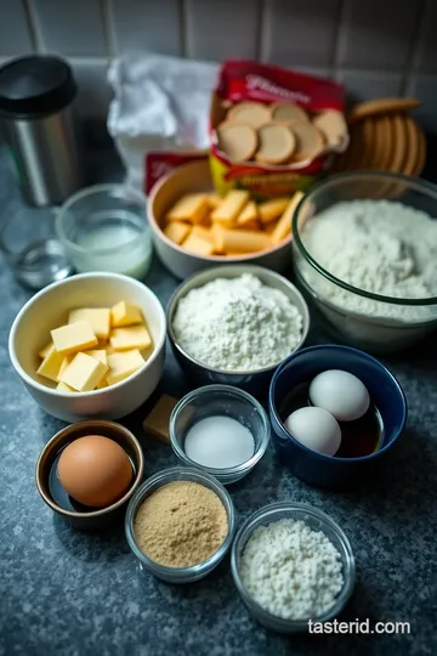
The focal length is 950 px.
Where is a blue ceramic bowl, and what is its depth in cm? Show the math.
Location: (379, 397)
Edges: (313, 484), (353, 349)
Size in the image = sqrt((353 - 313)^2 + (484 - 349)^2) = 141 px
Actual size ≈ 11.8 cm
Distance from the camera = focal length * actual size / size in the image = 950 * 11.8 / 141 = 79.5 cm
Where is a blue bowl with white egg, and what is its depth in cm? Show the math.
Location: (334, 413)
Edges: (322, 486), (346, 346)
Size in the image = sqrt((346 - 322)^2 + (486 - 346)^2) = 142 px
Actual size ≈ 11.8 cm
Distance from the camera = focal length * actual size / size in the image = 950 * 11.8 / 142 = 78.9 cm
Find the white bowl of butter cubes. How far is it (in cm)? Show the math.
Location: (90, 346)
Edges: (16, 371), (164, 320)
Size in the image = sqrt((164 - 16)^2 + (371 - 320)^2) = 157 px
Actual size ≈ 13.4 cm
Distance from the camera = focal length * actual size / size in the image = 950 * 13.4 / 157 = 81.1 cm
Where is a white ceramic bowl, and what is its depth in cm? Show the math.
Location: (56, 314)
Edges: (33, 297), (146, 399)
Size in the image = sqrt((146 - 33)^2 + (399 - 297)^2) = 152 px
Actual size ≈ 13.1 cm
Distance from the camera = focal length * actual size / size in the image = 950 * 13.1 / 152 = 81.9 cm
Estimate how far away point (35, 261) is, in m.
0.96
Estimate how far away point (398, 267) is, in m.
0.84
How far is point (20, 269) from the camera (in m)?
0.92
